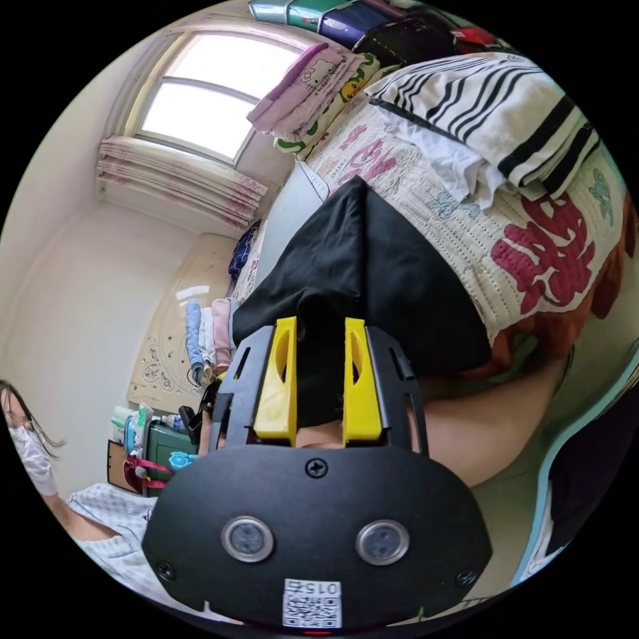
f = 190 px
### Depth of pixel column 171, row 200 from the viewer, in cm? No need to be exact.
172 cm

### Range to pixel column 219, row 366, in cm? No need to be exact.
77 cm

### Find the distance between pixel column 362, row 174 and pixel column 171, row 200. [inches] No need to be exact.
108 in

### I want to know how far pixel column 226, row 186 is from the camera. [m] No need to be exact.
1.73 m

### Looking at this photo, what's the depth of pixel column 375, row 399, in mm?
70 mm

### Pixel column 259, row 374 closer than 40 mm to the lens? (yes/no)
no

